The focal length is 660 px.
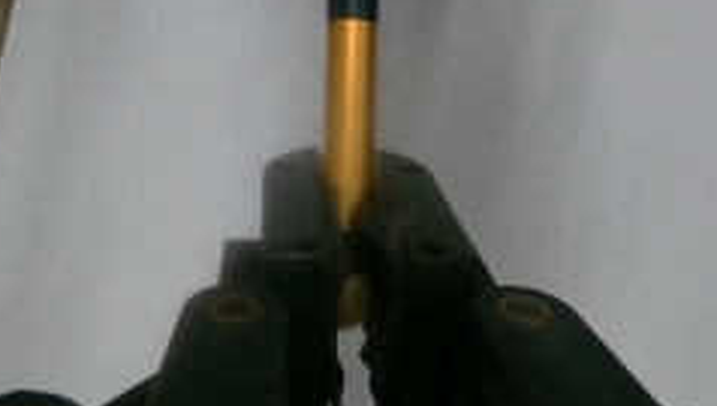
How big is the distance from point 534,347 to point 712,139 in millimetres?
210

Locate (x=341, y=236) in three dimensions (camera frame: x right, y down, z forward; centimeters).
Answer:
(-0.3, 0.5, 10.0)

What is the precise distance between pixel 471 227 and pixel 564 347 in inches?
5.95

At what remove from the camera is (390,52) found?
215 millimetres

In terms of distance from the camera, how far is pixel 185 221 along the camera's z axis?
0.195 meters

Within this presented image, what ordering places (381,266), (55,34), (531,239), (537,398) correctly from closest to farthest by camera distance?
(537,398)
(381,266)
(55,34)
(531,239)

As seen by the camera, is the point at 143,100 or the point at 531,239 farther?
the point at 531,239

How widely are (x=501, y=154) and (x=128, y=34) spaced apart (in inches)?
5.00

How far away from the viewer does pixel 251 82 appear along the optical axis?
202 millimetres

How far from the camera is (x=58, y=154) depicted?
184mm

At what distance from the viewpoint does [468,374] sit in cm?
7.9

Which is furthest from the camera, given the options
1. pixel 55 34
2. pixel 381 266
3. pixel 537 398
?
pixel 55 34

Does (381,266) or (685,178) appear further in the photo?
(685,178)

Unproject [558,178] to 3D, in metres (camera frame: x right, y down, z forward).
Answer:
(0.067, -0.008, 0.231)

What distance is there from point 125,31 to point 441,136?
0.106 m

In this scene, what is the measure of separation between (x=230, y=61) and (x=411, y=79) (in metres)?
0.059

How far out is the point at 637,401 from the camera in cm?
6.5

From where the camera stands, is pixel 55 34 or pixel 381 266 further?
pixel 55 34

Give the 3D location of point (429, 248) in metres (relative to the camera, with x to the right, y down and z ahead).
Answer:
(0.009, 0.006, 0.086)

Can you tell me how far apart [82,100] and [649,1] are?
19.7 cm

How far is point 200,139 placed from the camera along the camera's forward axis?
197 millimetres

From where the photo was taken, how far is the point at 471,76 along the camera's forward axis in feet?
0.732

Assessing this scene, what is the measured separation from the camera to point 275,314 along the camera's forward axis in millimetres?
74
